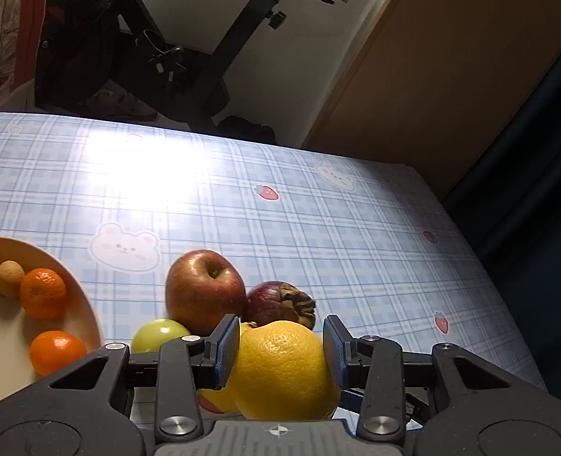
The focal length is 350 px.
the camera and pixel <106, 61> less than 2 metres apart? Yes or no?
=> Yes.
Which one is more in the foreground, pixel <136, 284> or pixel <399, 340>? Tell me briefly.
=> Of the two, pixel <136, 284> and pixel <399, 340>, the one nearest the camera is pixel <136, 284>.
Which has more distance from the camera: pixel <244, 132> or pixel <478, 301>? Tell me briefly.
=> Depth comparison of pixel <478, 301> and pixel <244, 132>: the farther is pixel <244, 132>.
Which one is more in the foreground, pixel <284, 3> or pixel <439, 96>? Tell me briefly.
=> Between pixel <284, 3> and pixel <439, 96>, the lens is nearest to pixel <439, 96>.
I'd like to know the distance between pixel <244, 132> and pixel <478, 301>. Answer in meters. Tell me briefly.
=> Pixel <244, 132> and pixel <478, 301> sit about 1.004 metres from each other.
